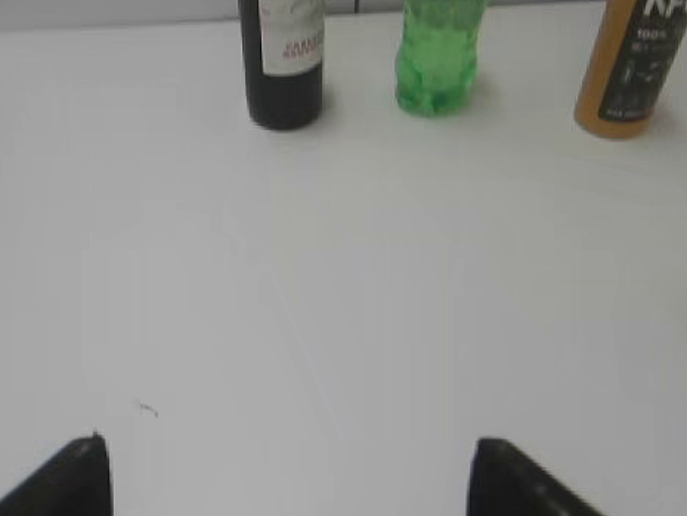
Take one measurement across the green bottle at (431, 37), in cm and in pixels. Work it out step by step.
Physical size ≈ 5.0 cm
Edge pixels: (403, 35), (475, 42)
Size in the image = √((475 - 403)² + (42 - 35)²) = 72 px
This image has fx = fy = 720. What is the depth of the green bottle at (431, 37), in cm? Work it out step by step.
Distance from the camera = focal length × physical size / size in the image = 720 × 5.0 / 72 = 50.0 cm
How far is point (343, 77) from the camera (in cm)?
59.8
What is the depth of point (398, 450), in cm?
36.5
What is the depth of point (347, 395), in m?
0.388
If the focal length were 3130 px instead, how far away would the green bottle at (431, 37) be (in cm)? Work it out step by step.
Distance from the camera = focal length × physical size / size in the image = 3130 × 5.0 / 72 = 217.4 cm
